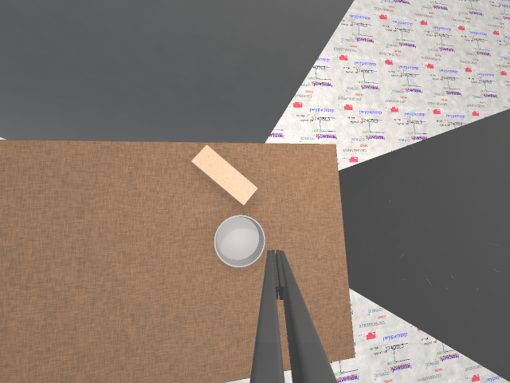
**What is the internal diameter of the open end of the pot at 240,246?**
3.8 inches

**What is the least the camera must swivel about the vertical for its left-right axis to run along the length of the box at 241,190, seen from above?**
40°

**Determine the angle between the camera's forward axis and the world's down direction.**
11°

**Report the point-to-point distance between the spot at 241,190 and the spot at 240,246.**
4.8 inches

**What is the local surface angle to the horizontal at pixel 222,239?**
0°

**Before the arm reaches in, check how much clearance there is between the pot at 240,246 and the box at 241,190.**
0.8 inches

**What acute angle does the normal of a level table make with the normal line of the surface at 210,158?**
0°

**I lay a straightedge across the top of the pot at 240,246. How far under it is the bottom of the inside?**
1.7 inches

